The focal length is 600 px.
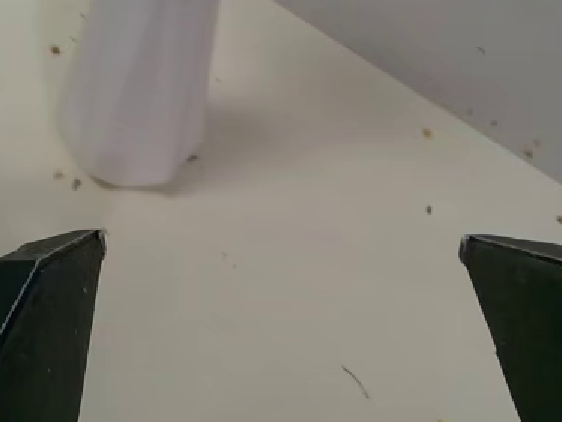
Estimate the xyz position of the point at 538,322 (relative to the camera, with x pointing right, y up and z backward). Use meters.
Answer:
(0.035, -0.015, -0.084)

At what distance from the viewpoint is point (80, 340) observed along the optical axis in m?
0.089

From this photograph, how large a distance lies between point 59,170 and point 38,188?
0.017 m

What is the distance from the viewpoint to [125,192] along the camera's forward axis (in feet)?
1.071

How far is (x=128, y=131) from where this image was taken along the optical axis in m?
0.292

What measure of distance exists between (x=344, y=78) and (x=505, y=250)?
1.284 ft

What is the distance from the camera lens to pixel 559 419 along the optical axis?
80mm

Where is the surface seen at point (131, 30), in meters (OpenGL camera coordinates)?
(-0.065, 0.079, -0.253)

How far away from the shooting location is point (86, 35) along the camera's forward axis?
272 millimetres

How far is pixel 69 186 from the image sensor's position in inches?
12.48

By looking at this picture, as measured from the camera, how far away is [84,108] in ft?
0.947

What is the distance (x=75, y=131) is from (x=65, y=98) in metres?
0.019

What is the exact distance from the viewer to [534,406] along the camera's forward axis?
0.086m

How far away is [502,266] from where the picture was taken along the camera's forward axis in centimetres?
9.4

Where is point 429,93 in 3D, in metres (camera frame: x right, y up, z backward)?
(0.122, 0.098, -0.498)
